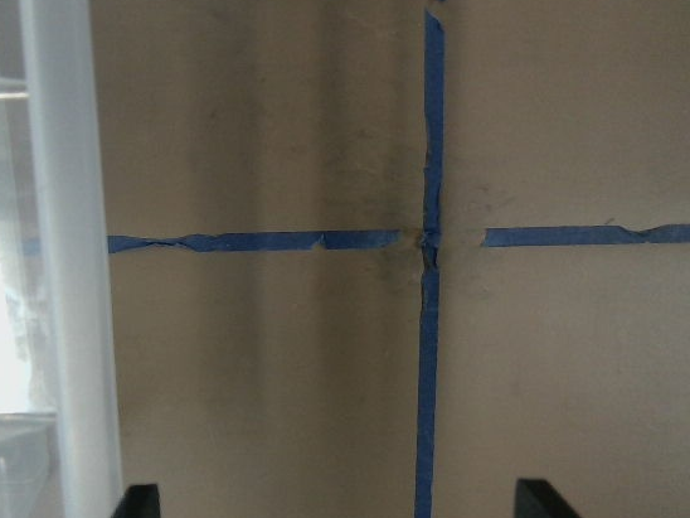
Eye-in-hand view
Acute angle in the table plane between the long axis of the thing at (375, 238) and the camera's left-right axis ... 0 deg
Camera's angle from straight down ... 11 deg
